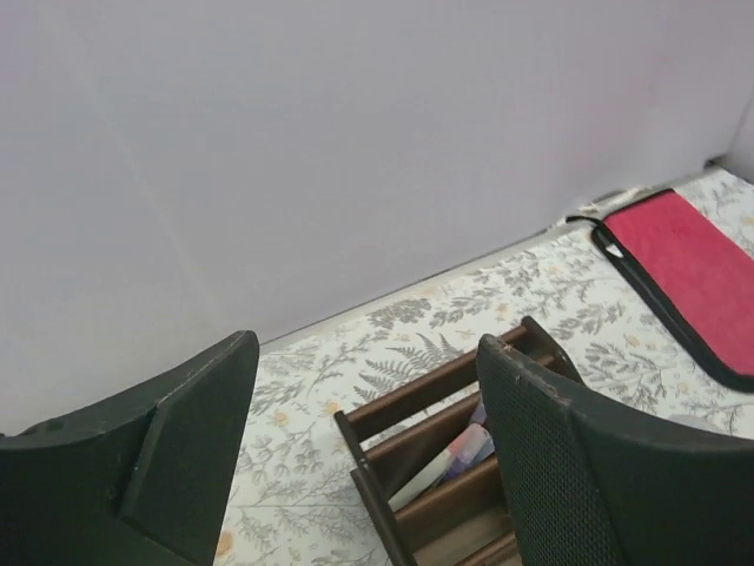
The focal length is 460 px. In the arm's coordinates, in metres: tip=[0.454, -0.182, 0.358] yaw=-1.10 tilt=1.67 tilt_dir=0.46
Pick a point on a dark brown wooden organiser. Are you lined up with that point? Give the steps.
Dark brown wooden organiser: at (456, 524)
Spot straight below the gripper: below the image
Error right in the image ~ 0.039 m
Error up in the image ~ 0.045 m
Image right, in the arm's axes = (cos(yaw), sin(yaw)) = (cos(-1.10), sin(-1.10)) = (0.454, -0.891)
Image up, in the arm's axes = (-sin(yaw), cos(yaw)) = (0.891, 0.454)
Move = error right * image right + error up * image up = 0.039 * (0.454, -0.891) + 0.045 * (0.891, 0.454) = (0.058, -0.014) m
Goal = tip + move = (0.454, -0.182) + (0.058, -0.014) = (0.512, -0.196) m
Length of the move = sqrt(0.058**2 + (-0.014)**2) = 0.060 m
Lined up (within 0.02 m)? 0.060 >= 0.02, so no
